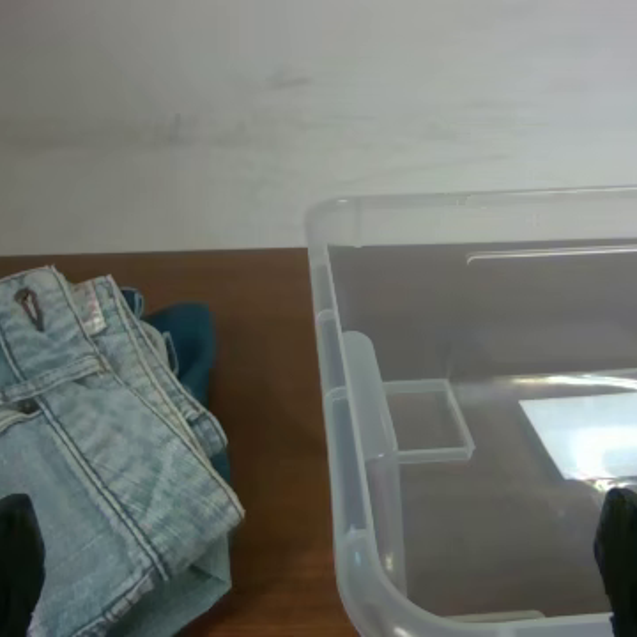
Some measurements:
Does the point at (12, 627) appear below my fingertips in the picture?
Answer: Yes.
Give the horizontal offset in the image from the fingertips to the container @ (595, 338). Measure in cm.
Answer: For the container @ (595, 338): 19.6 cm right.
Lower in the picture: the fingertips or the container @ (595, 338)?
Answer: The fingertips are lower in the picture.
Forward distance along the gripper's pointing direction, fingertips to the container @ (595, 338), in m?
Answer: Estimated 0.299 m.
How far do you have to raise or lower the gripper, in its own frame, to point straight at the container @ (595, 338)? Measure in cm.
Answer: Move 12.3 cm down.
